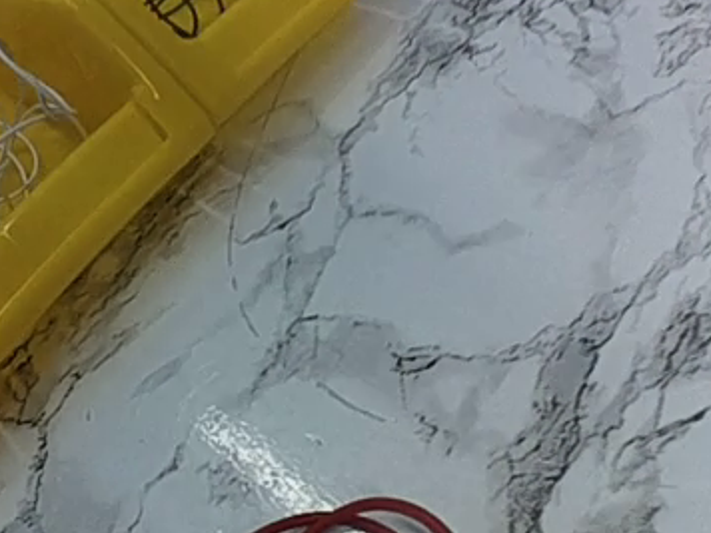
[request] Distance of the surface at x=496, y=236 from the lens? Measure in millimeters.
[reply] 206 mm
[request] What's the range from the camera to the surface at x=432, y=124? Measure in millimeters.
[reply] 239 mm
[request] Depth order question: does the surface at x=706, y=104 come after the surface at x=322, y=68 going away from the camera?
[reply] No
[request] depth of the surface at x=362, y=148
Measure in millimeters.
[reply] 238 mm
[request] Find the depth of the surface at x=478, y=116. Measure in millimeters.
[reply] 236 mm
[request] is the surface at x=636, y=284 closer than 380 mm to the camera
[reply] Yes
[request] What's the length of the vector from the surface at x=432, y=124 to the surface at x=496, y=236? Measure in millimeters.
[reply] 55 mm
